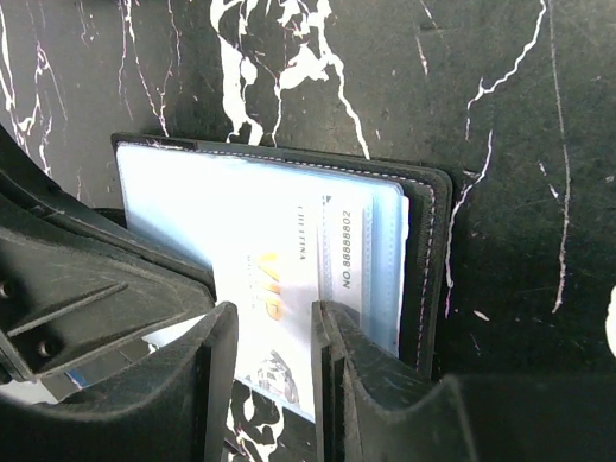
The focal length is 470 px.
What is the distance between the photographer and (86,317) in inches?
7.31

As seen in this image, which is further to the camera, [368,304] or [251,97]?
[251,97]

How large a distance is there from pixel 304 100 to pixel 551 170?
0.074m

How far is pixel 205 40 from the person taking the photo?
0.168m

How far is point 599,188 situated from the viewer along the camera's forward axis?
0.341 ft

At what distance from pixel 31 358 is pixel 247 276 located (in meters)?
0.094

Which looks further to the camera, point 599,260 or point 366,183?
point 366,183

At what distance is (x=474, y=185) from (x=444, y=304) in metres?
0.036

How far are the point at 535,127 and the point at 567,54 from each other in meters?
0.016

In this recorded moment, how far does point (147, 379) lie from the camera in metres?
0.081

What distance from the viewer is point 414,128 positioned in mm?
128

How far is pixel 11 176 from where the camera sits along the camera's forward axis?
181mm

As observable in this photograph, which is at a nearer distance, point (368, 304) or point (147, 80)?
point (368, 304)

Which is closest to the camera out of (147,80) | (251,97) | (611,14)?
(611,14)

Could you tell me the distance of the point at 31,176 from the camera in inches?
7.50

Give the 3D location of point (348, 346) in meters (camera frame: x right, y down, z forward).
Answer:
(0.009, 0.025, 0.100)

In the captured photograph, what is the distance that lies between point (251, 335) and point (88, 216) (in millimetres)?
85

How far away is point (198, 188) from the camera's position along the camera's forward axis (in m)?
0.180

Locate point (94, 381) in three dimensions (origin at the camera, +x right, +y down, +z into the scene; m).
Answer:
(-0.166, 0.117, 0.353)

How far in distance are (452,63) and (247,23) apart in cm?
7.2

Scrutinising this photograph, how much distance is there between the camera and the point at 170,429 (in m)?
0.067

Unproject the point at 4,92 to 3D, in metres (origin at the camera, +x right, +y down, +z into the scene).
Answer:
(-0.192, -0.088, 0.293)

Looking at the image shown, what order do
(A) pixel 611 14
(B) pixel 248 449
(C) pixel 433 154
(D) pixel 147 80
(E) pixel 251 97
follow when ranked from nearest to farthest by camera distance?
(A) pixel 611 14 → (C) pixel 433 154 → (E) pixel 251 97 → (D) pixel 147 80 → (B) pixel 248 449
